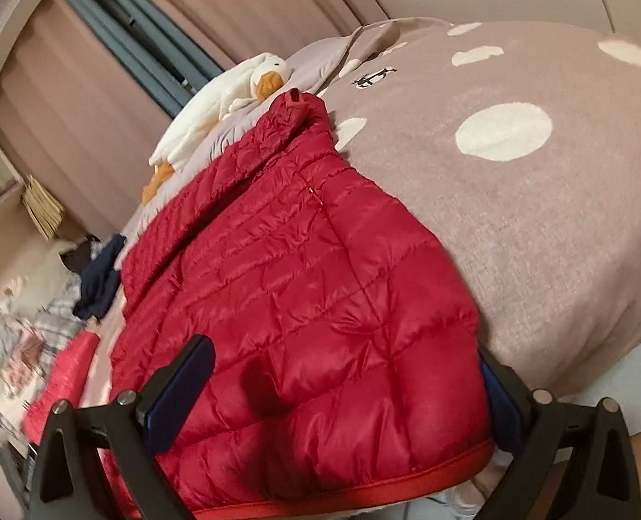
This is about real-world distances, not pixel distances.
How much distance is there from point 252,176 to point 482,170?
232 millimetres

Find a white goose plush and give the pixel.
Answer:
(225, 97)

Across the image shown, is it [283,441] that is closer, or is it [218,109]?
[283,441]

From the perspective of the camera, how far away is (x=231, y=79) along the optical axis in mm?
758

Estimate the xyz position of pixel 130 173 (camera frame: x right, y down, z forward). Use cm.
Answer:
(-113.9, -50.8, 137.1)

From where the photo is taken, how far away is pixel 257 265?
0.19 meters

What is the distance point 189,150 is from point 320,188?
78.6 centimetres

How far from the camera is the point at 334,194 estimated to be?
18.3 centimetres

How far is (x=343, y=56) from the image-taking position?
1.749ft

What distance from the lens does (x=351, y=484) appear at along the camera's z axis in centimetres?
7.4

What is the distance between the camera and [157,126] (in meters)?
1.25

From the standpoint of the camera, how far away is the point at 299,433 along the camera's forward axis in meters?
0.10

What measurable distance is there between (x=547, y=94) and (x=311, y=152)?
0.20m

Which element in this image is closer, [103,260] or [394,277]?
[394,277]

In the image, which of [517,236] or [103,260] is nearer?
[517,236]

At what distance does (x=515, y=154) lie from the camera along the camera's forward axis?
124 millimetres

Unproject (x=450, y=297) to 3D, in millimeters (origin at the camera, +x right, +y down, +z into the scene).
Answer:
(46, 14, 94)

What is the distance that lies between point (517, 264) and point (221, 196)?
28.8 cm
